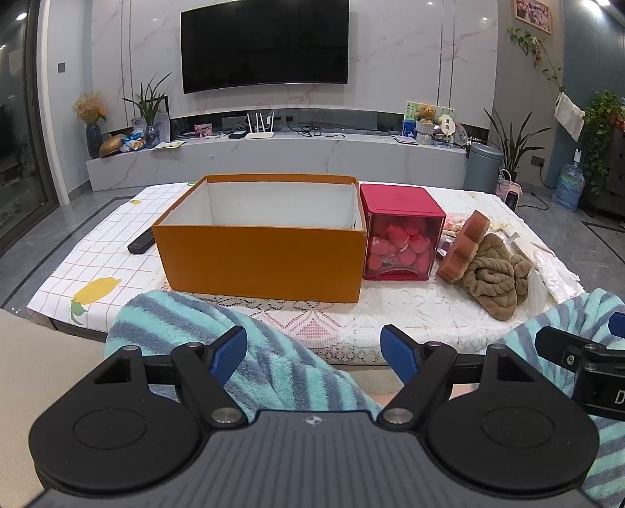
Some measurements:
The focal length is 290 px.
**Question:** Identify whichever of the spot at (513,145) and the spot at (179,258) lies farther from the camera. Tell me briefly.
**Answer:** The more distant is the spot at (513,145).

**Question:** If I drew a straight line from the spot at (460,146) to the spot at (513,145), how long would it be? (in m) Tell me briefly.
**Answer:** It comes to 0.45 metres.

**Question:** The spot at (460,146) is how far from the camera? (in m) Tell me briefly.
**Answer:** 1.83 metres.

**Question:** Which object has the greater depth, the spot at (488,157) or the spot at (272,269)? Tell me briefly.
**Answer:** The spot at (488,157) is deeper.

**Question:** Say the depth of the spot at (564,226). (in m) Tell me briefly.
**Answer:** About 1.57 metres from the camera.

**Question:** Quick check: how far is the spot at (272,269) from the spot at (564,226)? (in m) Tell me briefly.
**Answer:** roughly 2.26 metres

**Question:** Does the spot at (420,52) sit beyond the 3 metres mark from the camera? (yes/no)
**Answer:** No

